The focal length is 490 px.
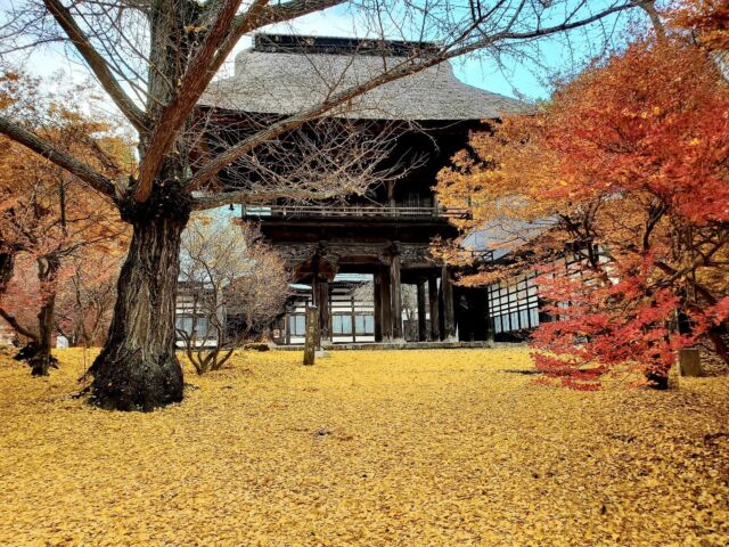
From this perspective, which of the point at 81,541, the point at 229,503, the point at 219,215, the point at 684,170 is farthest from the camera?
the point at 219,215

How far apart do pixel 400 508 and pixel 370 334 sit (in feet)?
76.8

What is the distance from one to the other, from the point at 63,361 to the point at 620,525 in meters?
10.6

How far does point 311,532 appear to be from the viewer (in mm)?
2680

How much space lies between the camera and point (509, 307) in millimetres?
18812

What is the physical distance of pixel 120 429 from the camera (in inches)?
182

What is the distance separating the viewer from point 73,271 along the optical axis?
937 cm

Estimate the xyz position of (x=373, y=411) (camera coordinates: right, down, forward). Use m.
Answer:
(0.09, 1.51, 5.29)

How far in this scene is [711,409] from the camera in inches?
183

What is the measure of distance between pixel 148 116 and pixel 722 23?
588cm

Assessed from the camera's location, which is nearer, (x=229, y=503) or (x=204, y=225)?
(x=229, y=503)

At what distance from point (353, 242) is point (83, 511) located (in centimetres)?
1233

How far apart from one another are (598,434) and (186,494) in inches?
130

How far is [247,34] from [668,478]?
4.64 metres

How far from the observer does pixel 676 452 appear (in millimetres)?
3551

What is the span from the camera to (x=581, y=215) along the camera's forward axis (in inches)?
280

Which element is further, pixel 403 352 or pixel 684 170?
pixel 403 352

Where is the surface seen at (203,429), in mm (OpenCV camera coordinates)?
(-1560, 1505, 4703)

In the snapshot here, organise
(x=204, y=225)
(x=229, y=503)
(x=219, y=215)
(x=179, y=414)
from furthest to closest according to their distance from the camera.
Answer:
(x=219, y=215)
(x=204, y=225)
(x=179, y=414)
(x=229, y=503)

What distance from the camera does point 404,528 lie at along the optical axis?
271 cm

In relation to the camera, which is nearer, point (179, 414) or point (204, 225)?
point (179, 414)

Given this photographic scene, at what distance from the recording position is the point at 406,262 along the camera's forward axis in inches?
602

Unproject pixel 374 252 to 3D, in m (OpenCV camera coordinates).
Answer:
(0.30, -0.65, 15.05)
